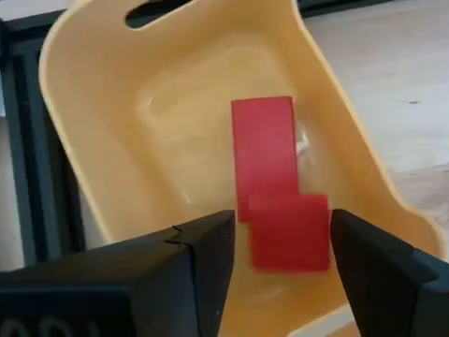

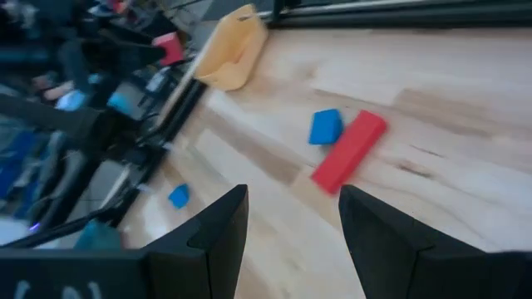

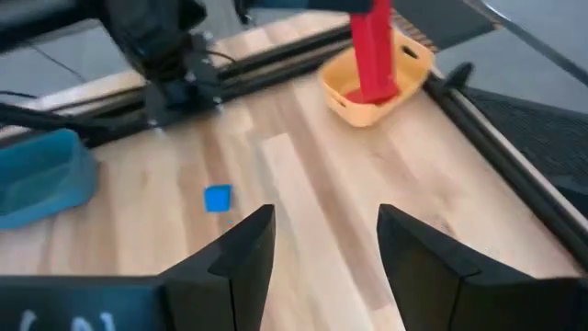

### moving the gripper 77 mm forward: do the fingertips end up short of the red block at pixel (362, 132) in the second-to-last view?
yes

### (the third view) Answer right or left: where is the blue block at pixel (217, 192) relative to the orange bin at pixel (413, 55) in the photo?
left

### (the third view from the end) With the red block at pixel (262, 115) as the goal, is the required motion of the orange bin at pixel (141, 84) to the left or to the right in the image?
right

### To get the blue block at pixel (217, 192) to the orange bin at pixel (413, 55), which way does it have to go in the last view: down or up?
up

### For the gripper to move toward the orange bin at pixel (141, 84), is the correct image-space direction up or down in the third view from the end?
up

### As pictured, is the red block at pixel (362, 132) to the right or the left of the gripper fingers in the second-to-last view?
right

